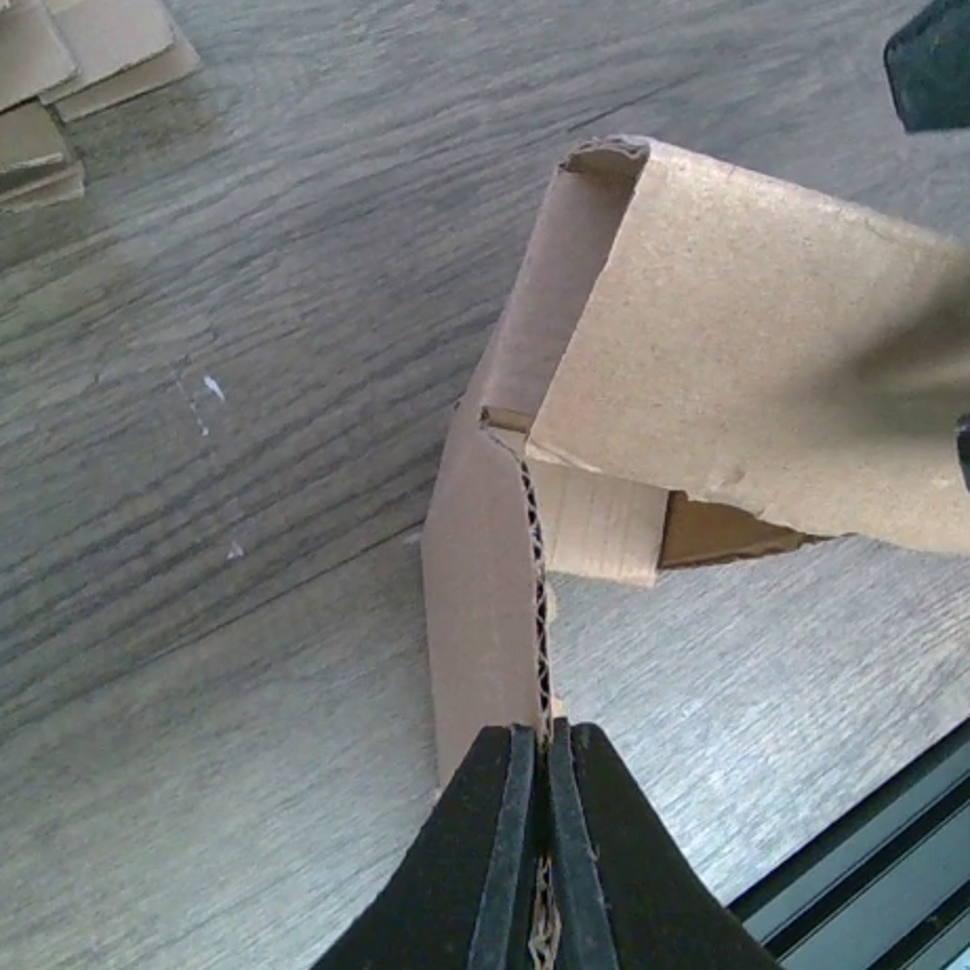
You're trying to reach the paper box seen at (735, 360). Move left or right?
right

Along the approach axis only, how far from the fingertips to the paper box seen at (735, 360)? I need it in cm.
3.7 centimetres

